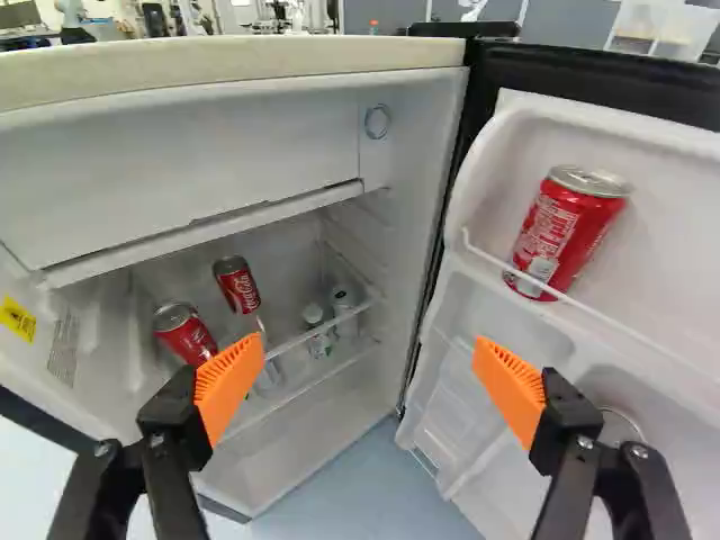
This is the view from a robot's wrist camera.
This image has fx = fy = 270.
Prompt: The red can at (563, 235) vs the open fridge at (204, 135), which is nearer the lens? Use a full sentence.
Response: Of the red can at (563, 235) and the open fridge at (204, 135), the shallower in depth is the red can.

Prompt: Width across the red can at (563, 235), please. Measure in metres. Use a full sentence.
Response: The true width of the red can at (563, 235) is 0.054 m.

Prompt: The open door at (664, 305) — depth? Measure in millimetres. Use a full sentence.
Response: From the lens, the open door at (664, 305) is about 200 mm away.

